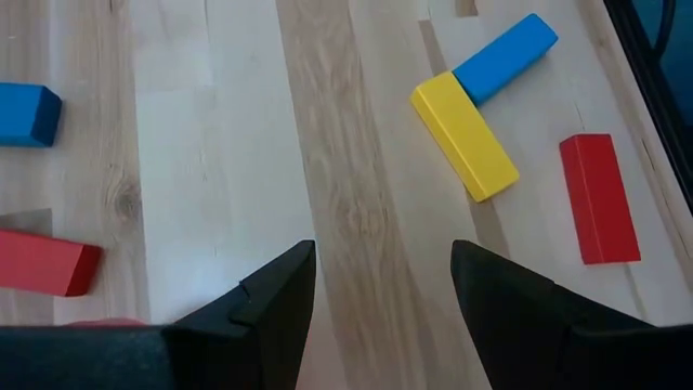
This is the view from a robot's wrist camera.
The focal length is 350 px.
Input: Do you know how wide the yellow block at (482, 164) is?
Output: The yellow block at (482, 164): about 2.8 cm.
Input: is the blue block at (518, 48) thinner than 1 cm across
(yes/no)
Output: No.
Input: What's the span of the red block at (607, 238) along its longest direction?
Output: That's around 7.4 cm.
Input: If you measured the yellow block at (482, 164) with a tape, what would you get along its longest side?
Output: Maybe 7.4 cm.
